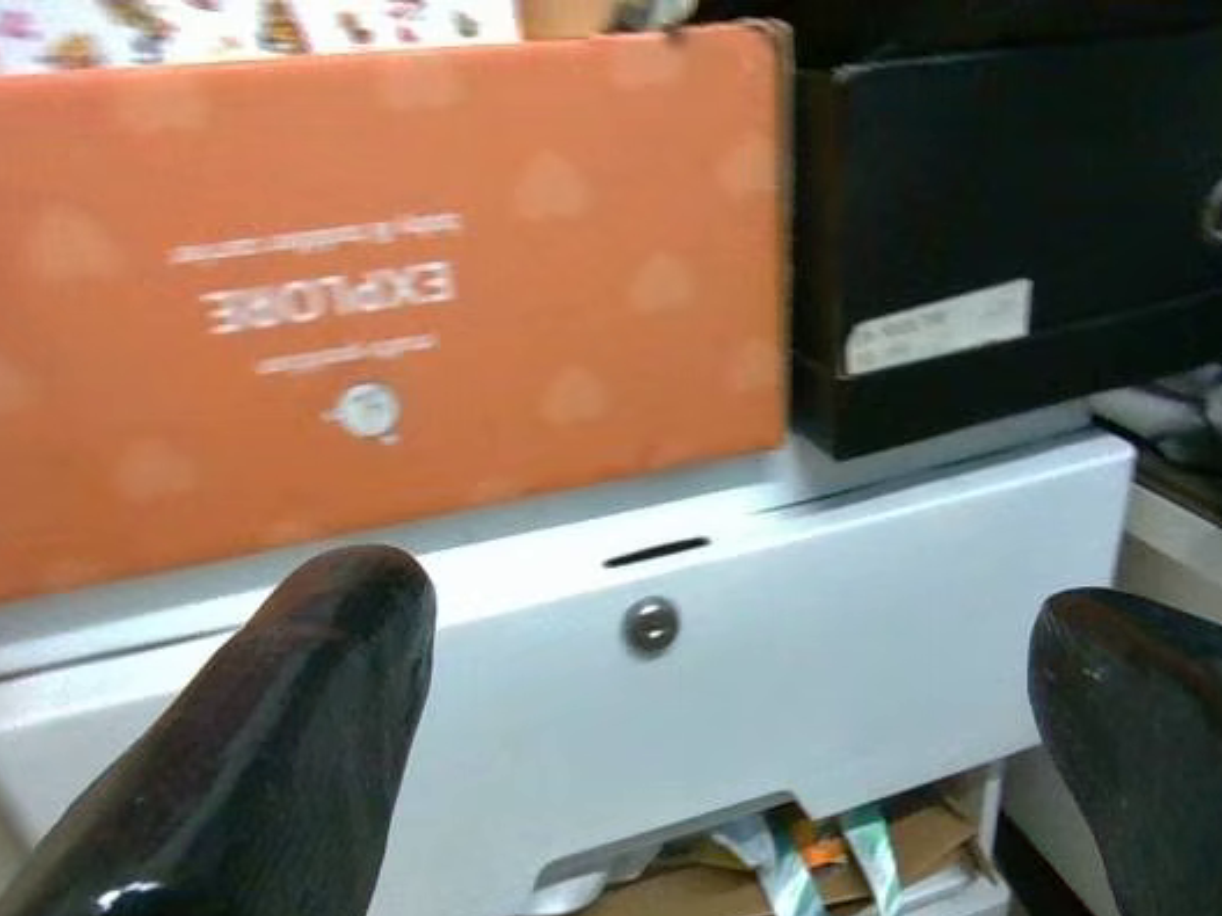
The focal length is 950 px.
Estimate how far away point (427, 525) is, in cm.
30.3
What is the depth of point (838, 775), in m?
0.39
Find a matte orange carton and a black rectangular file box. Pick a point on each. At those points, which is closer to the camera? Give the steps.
Matte orange carton: at (365, 279), depth: about 25.5 cm
Black rectangular file box: at (1058, 209), depth: about 29.9 cm
Comparison: 25.5 < 29.9
Closer to the camera: matte orange carton
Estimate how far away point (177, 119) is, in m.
0.23
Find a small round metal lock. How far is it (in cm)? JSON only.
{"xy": [652, 622], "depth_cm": 32.3}
